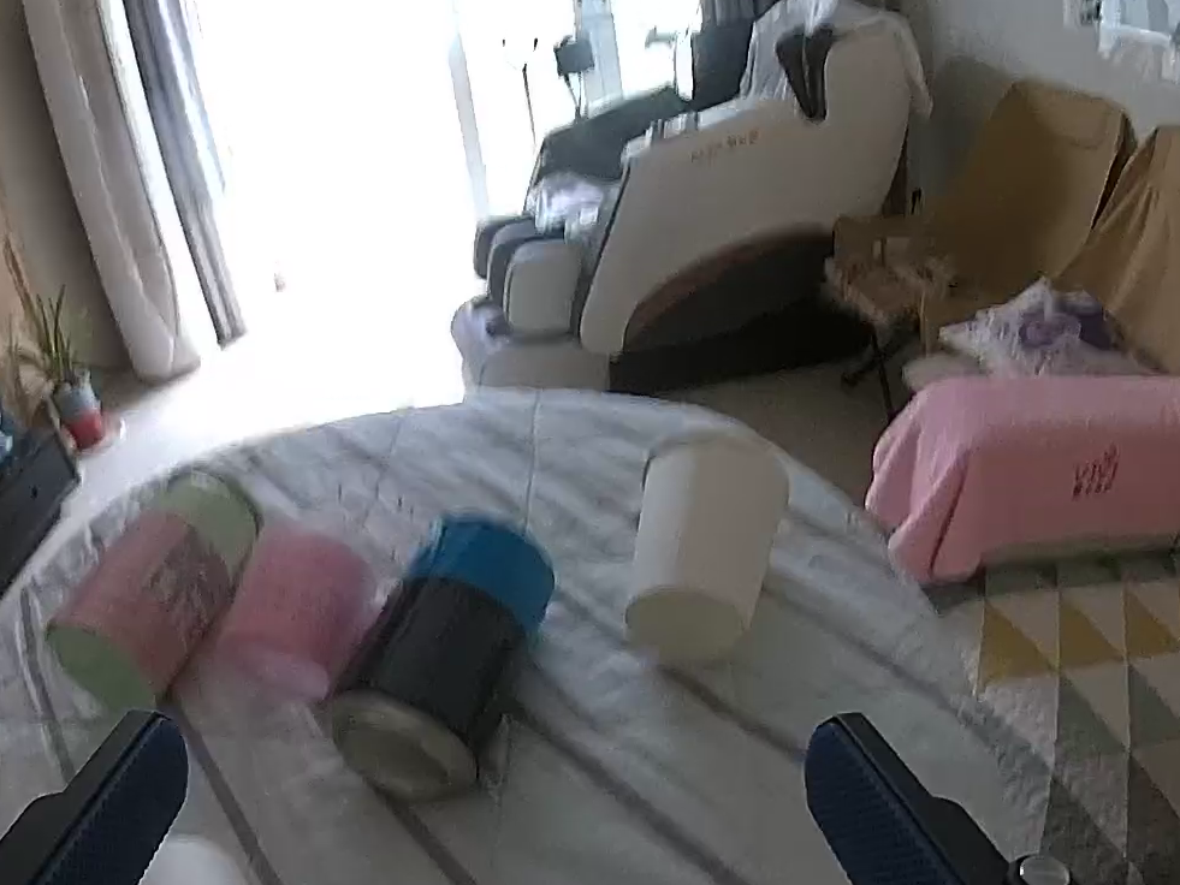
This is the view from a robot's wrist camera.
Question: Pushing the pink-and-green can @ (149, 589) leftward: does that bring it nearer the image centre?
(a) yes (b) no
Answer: b

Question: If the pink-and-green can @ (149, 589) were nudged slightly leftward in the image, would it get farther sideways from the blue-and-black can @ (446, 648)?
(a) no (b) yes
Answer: b

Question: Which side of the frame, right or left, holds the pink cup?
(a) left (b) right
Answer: a

